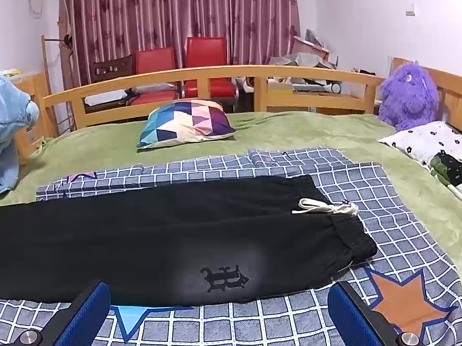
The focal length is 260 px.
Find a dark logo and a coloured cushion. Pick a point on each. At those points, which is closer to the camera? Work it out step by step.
Dark logo: pixel (224, 278), depth ≈ 40.6 cm
Coloured cushion: pixel (189, 122), depth ≈ 95.4 cm
Compare the depths: 40.6 < 95.4
Closer: dark logo
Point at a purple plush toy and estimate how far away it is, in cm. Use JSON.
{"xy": [410, 96], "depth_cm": 93.0}
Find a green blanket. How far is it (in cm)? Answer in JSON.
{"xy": [299, 132], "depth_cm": 103.2}
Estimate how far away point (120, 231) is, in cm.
49.1
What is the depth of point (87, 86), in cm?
108.7
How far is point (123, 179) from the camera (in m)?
0.674
